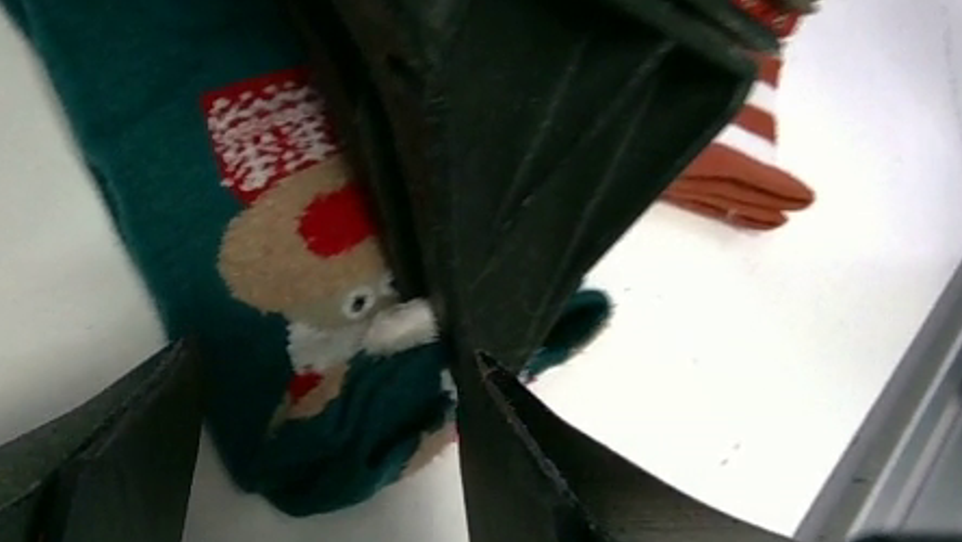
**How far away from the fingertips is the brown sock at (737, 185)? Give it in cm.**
Looks like 15.4 cm.

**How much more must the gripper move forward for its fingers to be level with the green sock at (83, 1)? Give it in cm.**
Roughly 5.1 cm.

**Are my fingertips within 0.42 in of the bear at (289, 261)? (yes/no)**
No

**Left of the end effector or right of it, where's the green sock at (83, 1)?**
Confirmed: left.

